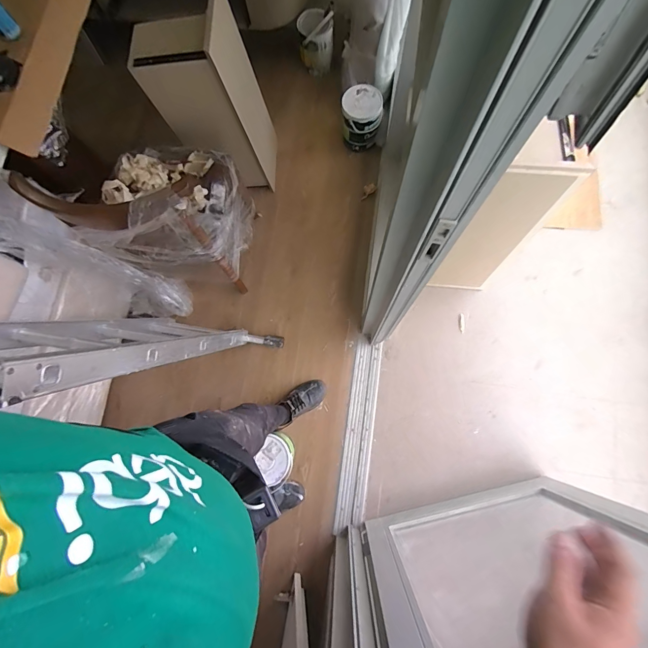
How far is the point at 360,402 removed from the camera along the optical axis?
1489 millimetres

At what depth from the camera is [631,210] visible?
1687 mm

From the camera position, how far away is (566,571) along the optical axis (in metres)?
0.30

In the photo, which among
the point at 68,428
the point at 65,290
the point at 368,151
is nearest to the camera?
the point at 68,428

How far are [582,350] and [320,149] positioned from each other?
1513mm

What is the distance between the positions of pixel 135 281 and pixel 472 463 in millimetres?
1513

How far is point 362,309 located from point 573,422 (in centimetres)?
96.6

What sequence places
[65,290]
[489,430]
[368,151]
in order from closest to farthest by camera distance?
[65,290] → [489,430] → [368,151]

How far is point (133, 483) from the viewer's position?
21.5 centimetres

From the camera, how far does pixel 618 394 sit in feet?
4.69

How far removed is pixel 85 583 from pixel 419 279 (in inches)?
28.02

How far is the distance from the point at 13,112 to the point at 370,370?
1.41 metres

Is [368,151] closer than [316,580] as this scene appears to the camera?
No

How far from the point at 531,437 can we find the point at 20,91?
2.06 m

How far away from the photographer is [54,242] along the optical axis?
3.557 feet

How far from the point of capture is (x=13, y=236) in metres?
0.94

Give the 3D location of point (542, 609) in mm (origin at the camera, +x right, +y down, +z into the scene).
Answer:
(178, 233, 288)

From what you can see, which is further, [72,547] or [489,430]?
[489,430]

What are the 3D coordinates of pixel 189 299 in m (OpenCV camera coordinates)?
(-0.583, -0.104, 1.524)

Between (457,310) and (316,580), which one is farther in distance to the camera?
(457,310)

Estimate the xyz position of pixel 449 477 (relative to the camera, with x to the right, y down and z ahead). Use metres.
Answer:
(0.517, 0.636, 1.458)

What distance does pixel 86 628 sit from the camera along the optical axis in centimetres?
17.1

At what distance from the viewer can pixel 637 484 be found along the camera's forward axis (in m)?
1.50
